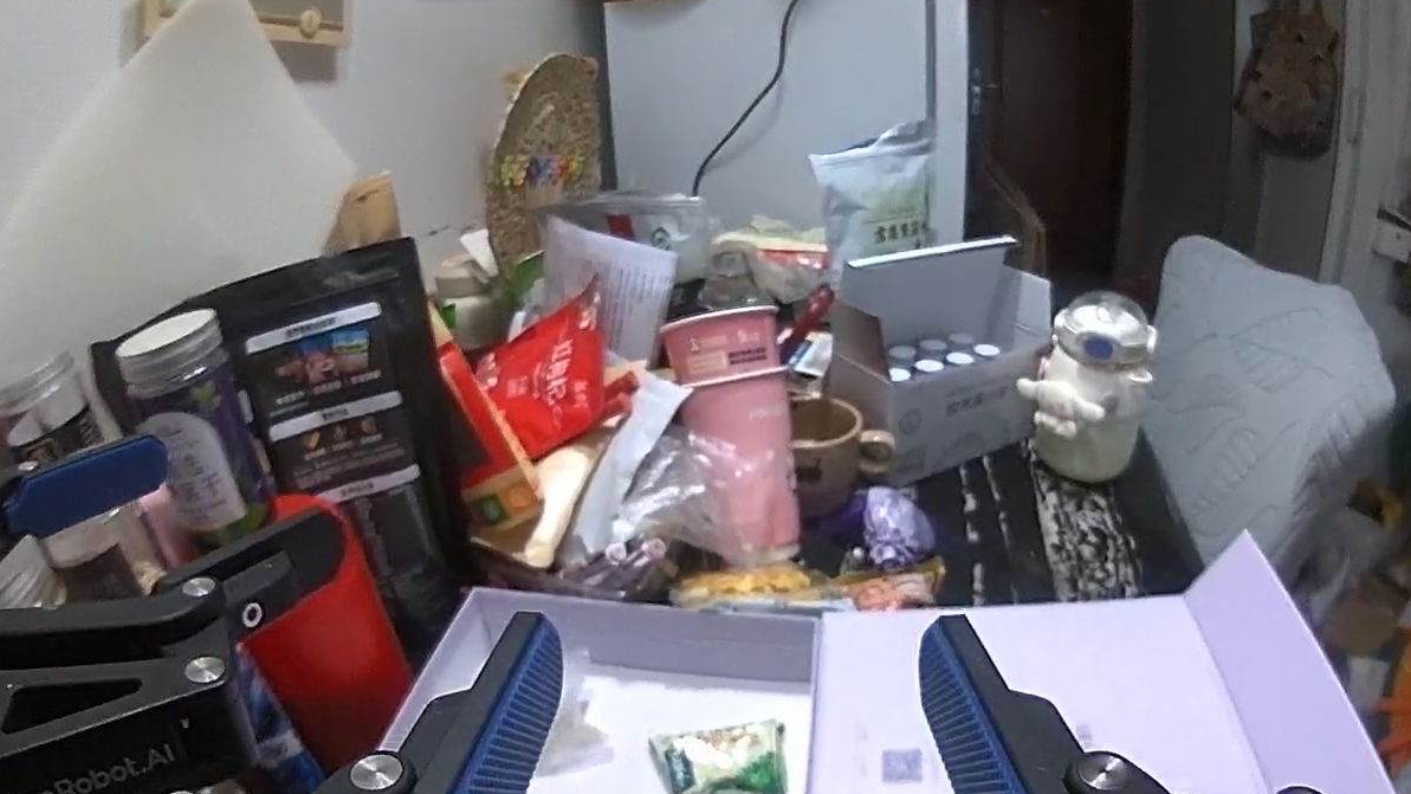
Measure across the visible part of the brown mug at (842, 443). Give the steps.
Actual span: about 8.5 cm
Edges: (842, 401), (842, 503)
Apparent span = 503 - 401 = 102 px
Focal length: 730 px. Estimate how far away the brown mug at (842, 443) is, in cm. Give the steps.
Distance from the camera = focal length * actual span / apparent span = 730 * 8.5 / 102 = 60.8 cm
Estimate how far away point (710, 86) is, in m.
0.935
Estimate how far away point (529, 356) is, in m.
0.587
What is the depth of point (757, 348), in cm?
49.6
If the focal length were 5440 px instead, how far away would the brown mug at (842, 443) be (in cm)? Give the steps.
Distance from the camera = focal length * actual span / apparent span = 5440 * 8.5 / 102 = 453.3 cm
